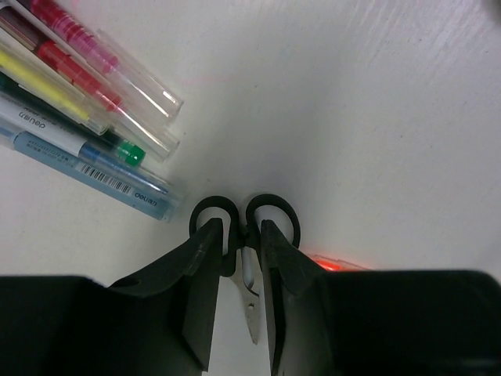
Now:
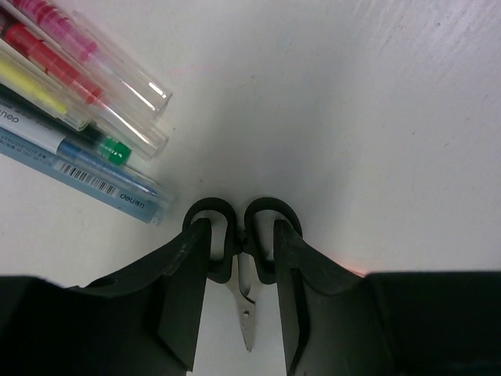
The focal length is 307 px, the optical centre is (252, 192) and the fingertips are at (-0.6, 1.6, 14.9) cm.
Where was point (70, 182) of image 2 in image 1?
[88, 181]
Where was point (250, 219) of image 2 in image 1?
[251, 215]
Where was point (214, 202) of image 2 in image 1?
[219, 200]
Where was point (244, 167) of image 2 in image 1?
[246, 166]
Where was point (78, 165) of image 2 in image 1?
[97, 167]
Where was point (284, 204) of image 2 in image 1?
[282, 200]
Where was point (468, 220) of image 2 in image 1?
[453, 217]
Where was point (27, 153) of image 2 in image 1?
[52, 155]
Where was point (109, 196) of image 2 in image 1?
[125, 194]
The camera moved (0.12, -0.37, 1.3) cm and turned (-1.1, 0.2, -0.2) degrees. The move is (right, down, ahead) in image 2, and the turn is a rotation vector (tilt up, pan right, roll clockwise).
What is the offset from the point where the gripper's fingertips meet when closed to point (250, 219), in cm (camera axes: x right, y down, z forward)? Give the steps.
Match in image 1: (251, 215)
Lens distortion: small
Corrected for the turn = (251, 215) rotated by (1.1, -0.2, 0.2) degrees = (250, 209)
Shift in y = 209 − 219 = -10 px
Pixels from centre = 209 − 192 = 17 px
Depth = (focal length × move down − pixels from centre × move ahead) ÷ shift = (307 × (-0.37) − 17 × 1.3) ÷ (-10) = (-113.59 − 22.1) ÷ (-10) = -135.69 ÷ (-10) = 13.6 cm
Right of the camera = (x − centre x) × depth ÷ focal length = (250 − 252) × 13.6 ÷ 307 = -0.1 cm
Down from the camera = (y − centre y) × depth ÷ focal length = (219 − 192) × 13.6 ÷ 307 = 1.2 cm
Offset = (right, down, depth) − fingertips = (-0.1, 1.2, 13.6) − (-0.6, 1.6, 14.9) = (0.5, -0.4, -1.3) cm
Between the fingers? maybe
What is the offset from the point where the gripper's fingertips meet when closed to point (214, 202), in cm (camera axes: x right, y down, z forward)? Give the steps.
Match in image 1: (219, 200)
Lens distortion: small
Corrected for the turn = (219, 200) rotated by (1.1, -0.2, 0.2) degrees = (218, 194)
Shift in y = 194 − 202 = -8 px, too small to triangulate
Depth by eye ≈ 14.1 cm
Right of the camera = (x − centre x) × depth ÷ focal length = (214 − 252) × 14.1 ÷ 307 = -1.7 cm
Down from the camera = (y − centre y) × depth ÷ focal length = (202 − 192) × 14.1 ÷ 307 = 0.5 cm
Offset = (right, down, depth) − fingertips = (-1.7, 0.5, 14.1) − (-0.6, 1.6, 14.9) = (-1.1, -1.1, -0.8) cm
Between the fingers? maybe
